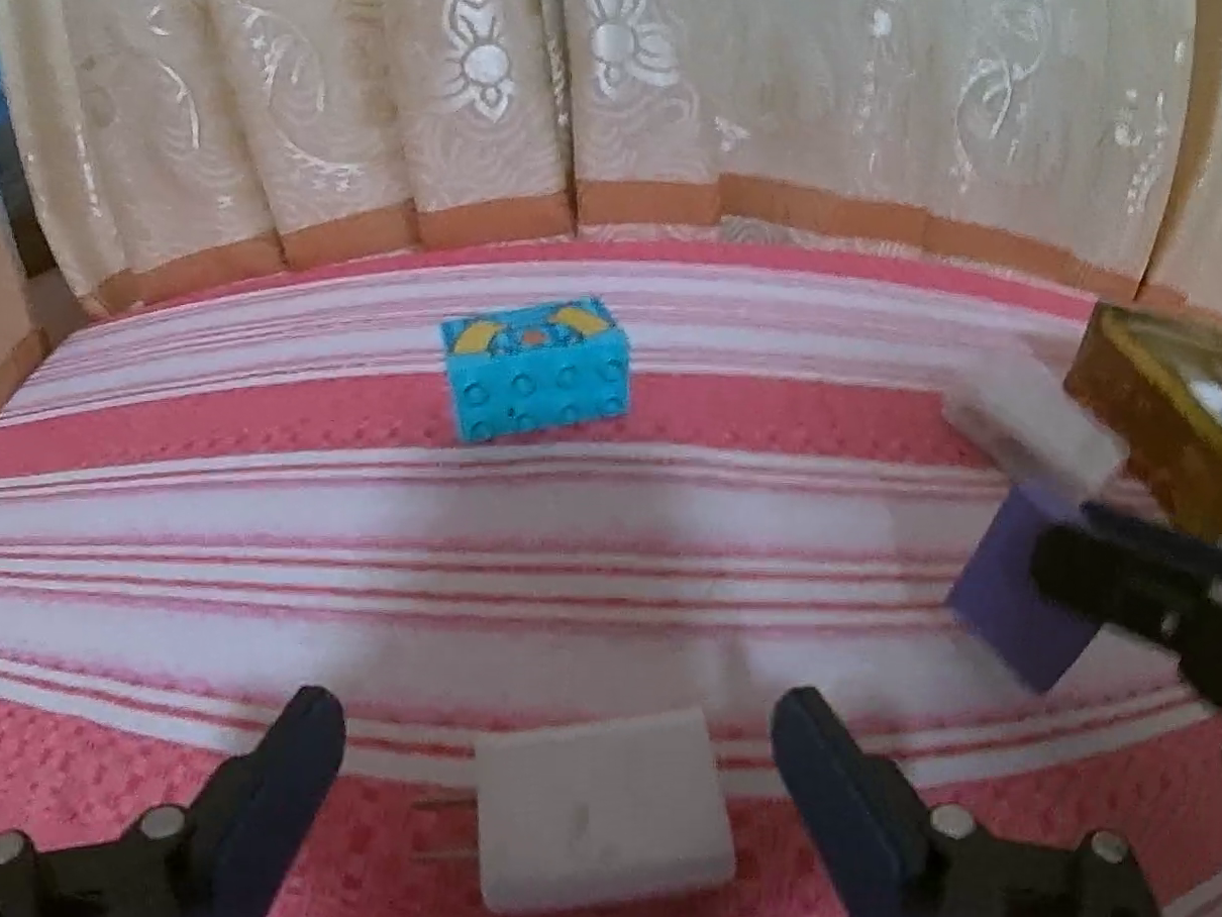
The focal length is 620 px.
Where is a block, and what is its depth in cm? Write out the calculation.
Pixel: (547, 365)
Edge pixels: (449, 383), (628, 352)
Span in the image = √((628 - 449)² + (383 - 352)²) = 182 px
True span ≈ 6.3 cm
Distance = focal length × true span / span in the image = 620 × 6.3 / 182 = 21.5 cm
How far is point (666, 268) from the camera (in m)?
0.32
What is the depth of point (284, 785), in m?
0.08
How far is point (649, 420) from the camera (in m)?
0.22
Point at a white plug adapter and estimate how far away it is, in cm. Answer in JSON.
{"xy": [614, 811], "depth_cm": 10.6}
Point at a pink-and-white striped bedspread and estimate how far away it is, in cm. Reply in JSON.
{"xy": [232, 501], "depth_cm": 20.5}
